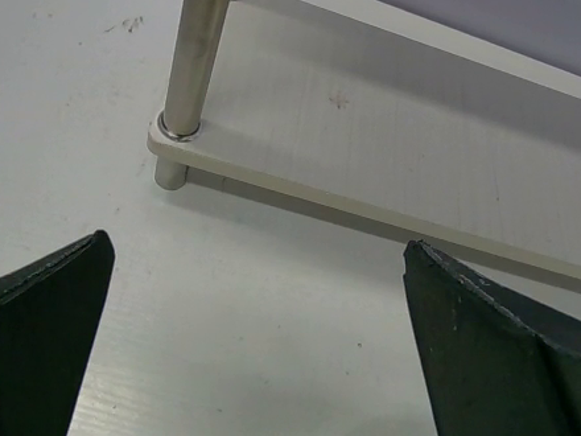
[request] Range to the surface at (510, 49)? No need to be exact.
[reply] 62 centimetres
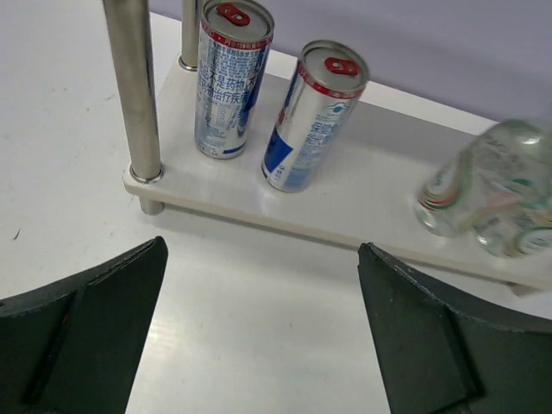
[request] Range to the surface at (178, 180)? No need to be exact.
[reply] 31 centimetres
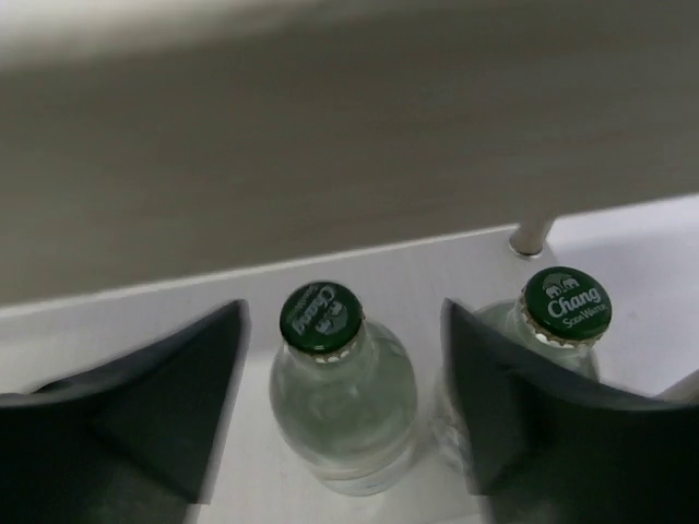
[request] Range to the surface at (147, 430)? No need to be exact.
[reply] 8 centimetres
